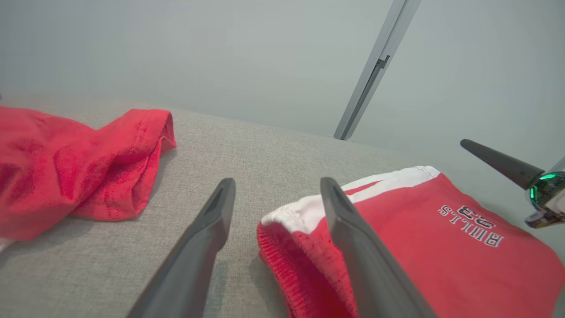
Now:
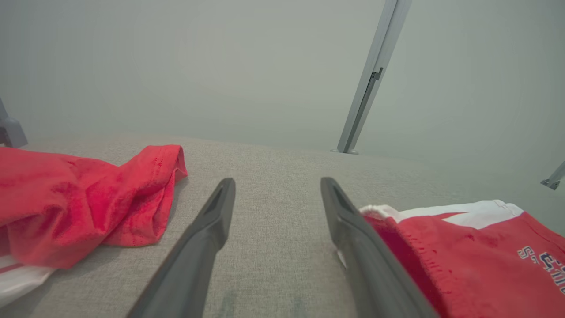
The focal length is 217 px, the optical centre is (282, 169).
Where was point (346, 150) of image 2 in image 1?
[343, 137]
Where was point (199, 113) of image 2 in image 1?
[193, 85]
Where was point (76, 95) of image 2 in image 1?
[58, 53]
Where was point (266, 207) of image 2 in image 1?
[262, 188]
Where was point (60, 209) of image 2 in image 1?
[18, 170]
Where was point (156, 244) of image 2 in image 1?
[135, 219]
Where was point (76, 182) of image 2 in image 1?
[44, 142]
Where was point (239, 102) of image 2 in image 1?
[237, 77]
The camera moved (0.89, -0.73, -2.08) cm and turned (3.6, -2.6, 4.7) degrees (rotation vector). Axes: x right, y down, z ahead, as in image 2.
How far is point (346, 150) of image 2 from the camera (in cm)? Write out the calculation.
In image 1: (343, 137)
Lens distortion: small
Without the rotation = (343, 137) rotated by (-3.6, 2.6, -4.7) degrees = (351, 145)
Shift in x = 351 − 346 = 5 px, too small to triangulate
Depth by eye ≈ 75.0 cm
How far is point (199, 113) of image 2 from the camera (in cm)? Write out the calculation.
In image 1: (193, 85)
Lens distortion: small
Without the rotation = (193, 85) rotated by (-3.6, 2.6, -4.7) degrees = (200, 108)
Shift in y = 108 − 113 = -5 px, too small to triangulate
Depth by eye ≈ 61.3 cm
